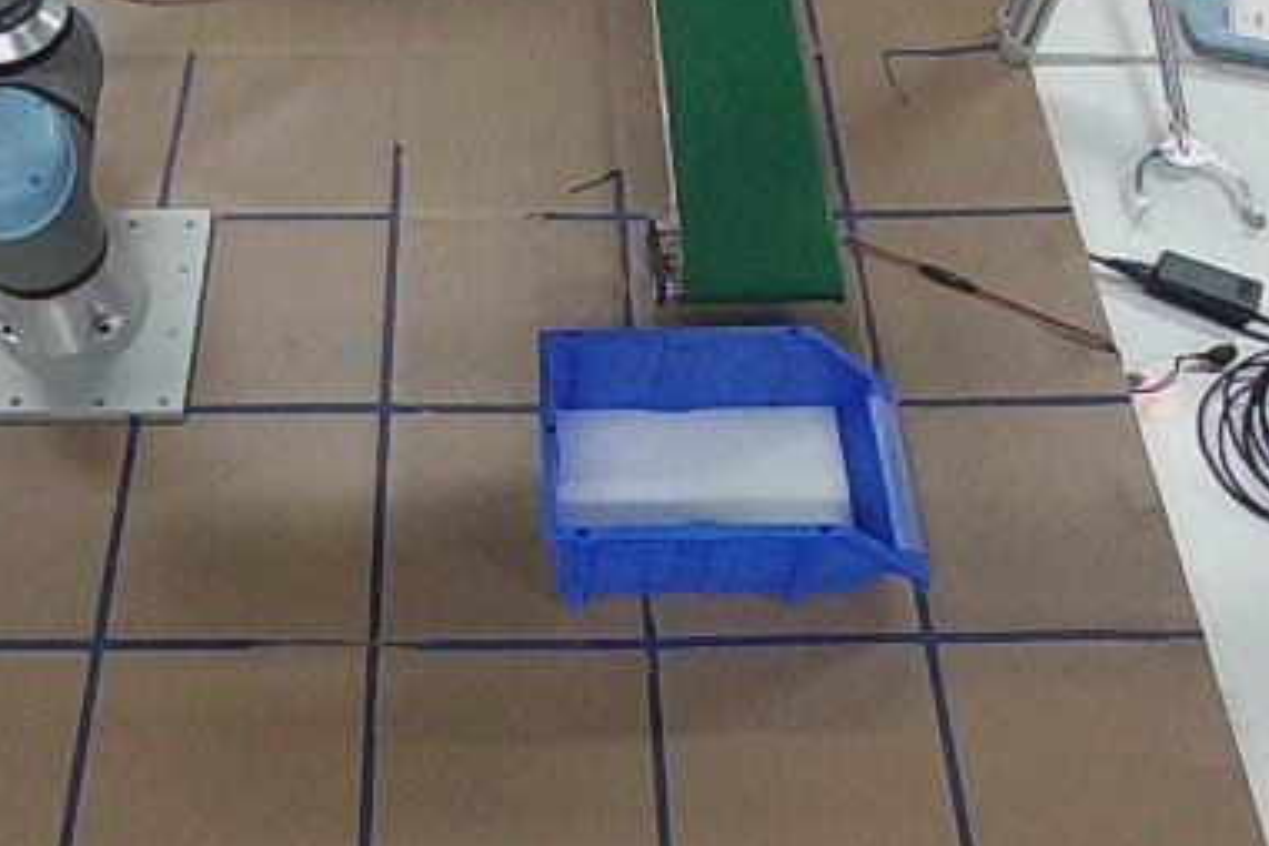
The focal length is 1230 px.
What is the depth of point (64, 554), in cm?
111.1
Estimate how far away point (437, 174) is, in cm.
131.9
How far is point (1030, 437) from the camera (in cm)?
115.5
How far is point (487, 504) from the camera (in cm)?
112.9
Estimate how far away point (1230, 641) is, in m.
1.134
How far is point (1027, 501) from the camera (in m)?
1.123
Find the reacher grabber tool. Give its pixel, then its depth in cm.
(1180, 148), 142.7 cm
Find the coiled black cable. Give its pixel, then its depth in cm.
(1240, 418), 125.2 cm
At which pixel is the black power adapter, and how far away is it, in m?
(1187, 281), 1.324 m
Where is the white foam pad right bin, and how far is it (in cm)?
(611, 464), 111.2 cm
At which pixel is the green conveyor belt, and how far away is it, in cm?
(751, 208), 121.3 cm
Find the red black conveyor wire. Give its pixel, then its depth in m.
(937, 274), 1.255 m
